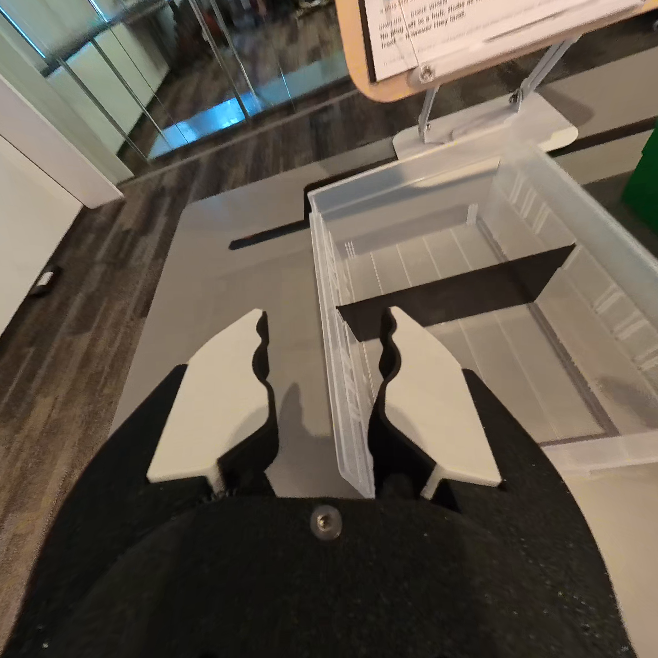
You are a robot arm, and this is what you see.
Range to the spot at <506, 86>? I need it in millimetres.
It's about 1678 millimetres away.
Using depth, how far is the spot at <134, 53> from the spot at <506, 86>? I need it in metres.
4.846 metres or so.
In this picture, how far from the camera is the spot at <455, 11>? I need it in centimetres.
26.6 centimetres, roughly.
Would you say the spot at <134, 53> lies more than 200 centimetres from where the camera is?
yes
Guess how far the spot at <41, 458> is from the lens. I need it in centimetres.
It's roughly 133.6 centimetres from the lens.
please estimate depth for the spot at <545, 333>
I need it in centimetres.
Roughly 26.4 centimetres.
